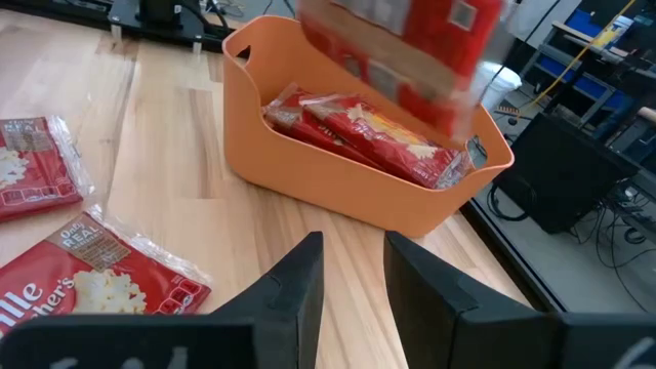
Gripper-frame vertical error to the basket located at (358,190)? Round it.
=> The gripper should go 6 centimetres down.
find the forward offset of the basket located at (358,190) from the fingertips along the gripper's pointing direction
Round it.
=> 20 centimetres more.
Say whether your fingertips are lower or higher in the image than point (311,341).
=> In the image, the fingertips appear higher than point (311,341).
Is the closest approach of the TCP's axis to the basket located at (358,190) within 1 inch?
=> no
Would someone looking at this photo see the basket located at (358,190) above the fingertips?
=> Yes.
